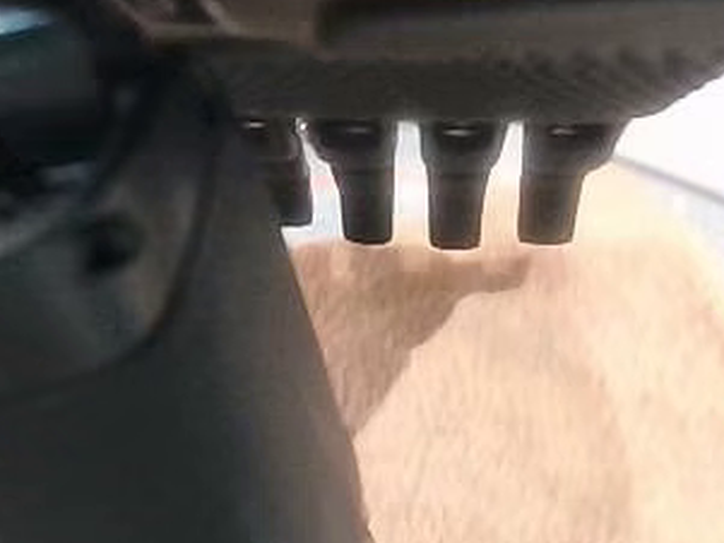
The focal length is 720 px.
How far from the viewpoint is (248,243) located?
70 millimetres

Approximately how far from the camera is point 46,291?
54mm

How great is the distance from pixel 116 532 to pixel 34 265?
2.6cm

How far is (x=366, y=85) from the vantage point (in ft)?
0.249

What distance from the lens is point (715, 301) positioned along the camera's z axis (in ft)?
0.646

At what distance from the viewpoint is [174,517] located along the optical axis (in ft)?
0.215

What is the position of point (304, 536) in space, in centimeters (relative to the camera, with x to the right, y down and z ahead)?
(-0.6, 2.9, 7.8)

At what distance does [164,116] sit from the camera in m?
0.060

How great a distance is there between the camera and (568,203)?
0.167m

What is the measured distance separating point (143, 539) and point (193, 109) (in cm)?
3.8

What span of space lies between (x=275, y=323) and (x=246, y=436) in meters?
0.012

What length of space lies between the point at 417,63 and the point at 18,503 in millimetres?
53

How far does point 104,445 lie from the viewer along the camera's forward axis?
60mm

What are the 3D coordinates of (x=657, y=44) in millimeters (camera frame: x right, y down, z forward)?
(25, -20, 62)

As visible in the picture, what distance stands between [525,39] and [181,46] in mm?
28

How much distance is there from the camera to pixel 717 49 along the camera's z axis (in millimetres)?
62

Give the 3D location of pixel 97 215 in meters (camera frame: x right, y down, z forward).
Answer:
(-0.019, -0.004, 0.055)

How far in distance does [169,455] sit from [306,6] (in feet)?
0.127
